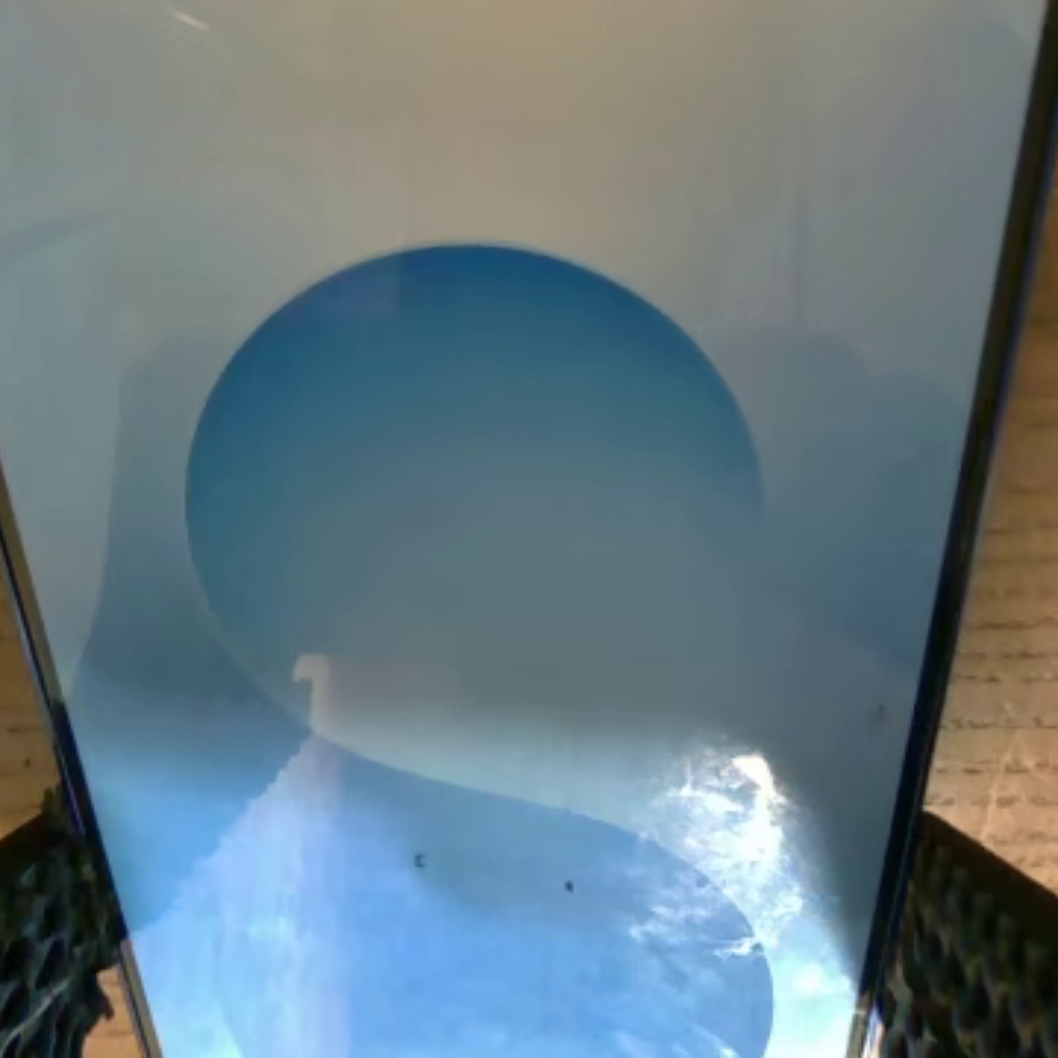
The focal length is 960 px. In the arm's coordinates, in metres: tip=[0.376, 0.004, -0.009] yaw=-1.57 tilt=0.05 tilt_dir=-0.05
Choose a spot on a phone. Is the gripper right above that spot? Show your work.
Phone: at (480, 307)
Where the gripper would land: (489, 867)
Gap right in the picture ≈ -0.001 m
Gap up in the picture ≈ 0.055 m
Picture right, in the arm's axes = (cos(yaw), sin(yaw)) = (cos(-1.57), sin(-1.57)) = (0.001, -1.000)
Picture up, in the arm's axes = (-sin(yaw), cos(yaw)) = (1.000, 0.001)
Move = gap right · picture right + gap up · picture up = -0.001 · (0.001, -1.000) + 0.055 · (1.000, 0.001) = (0.055, 0.001) m
Target = tip + move = (0.376, 0.004) + (0.055, 0.001) = (0.431, 0.005) m
Distance to move = √(0.055² + 0.001²) = 0.055 m
Lined up (within 0.02 m)? 0.055 ≥ 0.02, so no
